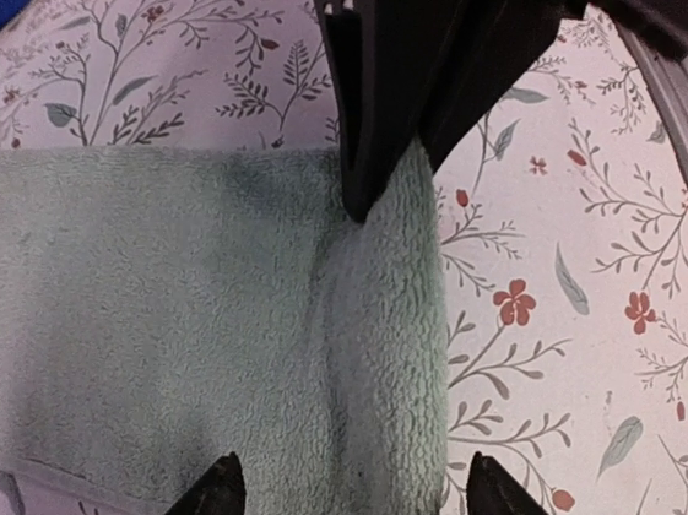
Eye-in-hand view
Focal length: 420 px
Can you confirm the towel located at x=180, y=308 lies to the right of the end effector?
No
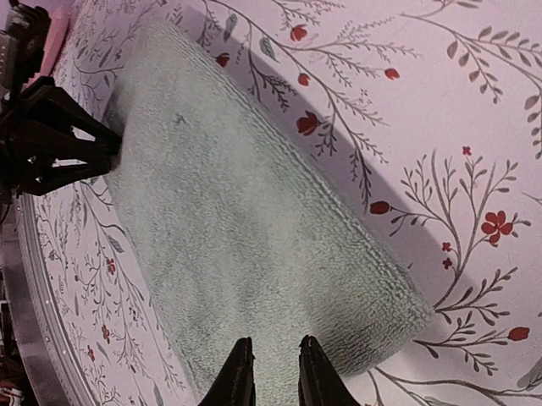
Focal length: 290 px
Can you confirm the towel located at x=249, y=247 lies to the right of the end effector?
No
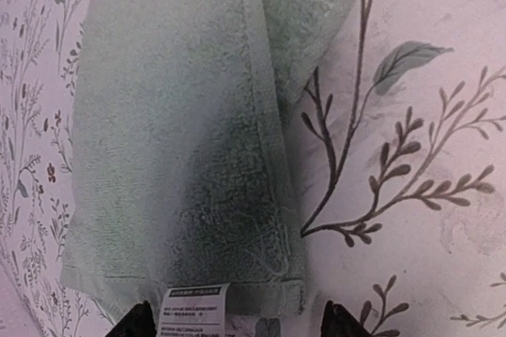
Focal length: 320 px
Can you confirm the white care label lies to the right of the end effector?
No
